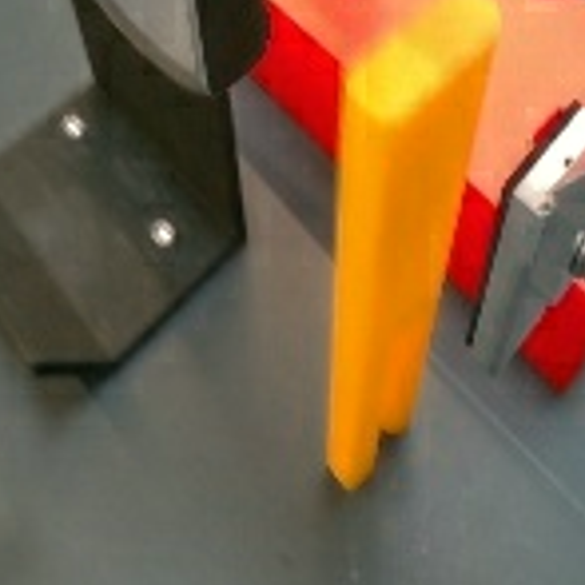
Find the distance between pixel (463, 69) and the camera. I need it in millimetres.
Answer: Roughly 132 millimetres.
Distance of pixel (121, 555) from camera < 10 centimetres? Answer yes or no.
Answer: No.
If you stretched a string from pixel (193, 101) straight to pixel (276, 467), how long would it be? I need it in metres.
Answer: Roughly 0.117 metres.
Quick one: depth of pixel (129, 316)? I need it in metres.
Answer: Roughly 0.276 metres.
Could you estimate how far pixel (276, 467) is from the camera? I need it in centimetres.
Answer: Roughly 25.0 centimetres.
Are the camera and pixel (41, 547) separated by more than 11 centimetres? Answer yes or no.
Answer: Yes.
